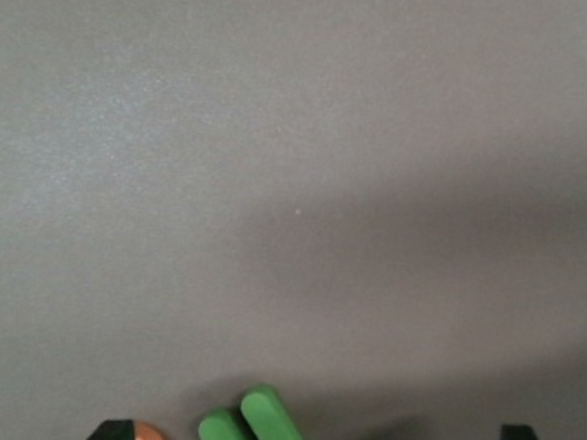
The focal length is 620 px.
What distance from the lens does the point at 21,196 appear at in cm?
19.0

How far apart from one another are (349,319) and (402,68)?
74mm

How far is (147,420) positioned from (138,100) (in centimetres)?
9.5

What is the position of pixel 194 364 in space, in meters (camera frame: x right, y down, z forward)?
(-0.029, 0.042, 0.188)

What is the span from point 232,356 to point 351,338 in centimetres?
3.5

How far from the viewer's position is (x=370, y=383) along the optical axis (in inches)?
7.11

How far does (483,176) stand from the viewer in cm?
17.1

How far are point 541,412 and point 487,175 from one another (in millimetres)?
71

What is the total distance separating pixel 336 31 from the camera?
17.4 cm

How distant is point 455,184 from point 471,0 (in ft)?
0.170

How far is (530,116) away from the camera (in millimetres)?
168

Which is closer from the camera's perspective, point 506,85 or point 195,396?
point 506,85

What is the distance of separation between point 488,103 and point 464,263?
0.046 m

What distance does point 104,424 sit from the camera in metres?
0.149

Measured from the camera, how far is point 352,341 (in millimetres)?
180

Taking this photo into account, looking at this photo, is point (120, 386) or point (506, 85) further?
point (120, 386)

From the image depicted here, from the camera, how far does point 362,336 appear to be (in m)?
0.180

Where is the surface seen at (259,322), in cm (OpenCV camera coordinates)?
(-0.9, 3.0, 18.4)

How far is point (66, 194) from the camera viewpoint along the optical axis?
18.9cm

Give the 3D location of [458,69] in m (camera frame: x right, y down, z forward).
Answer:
(0.046, -0.042, 0.170)
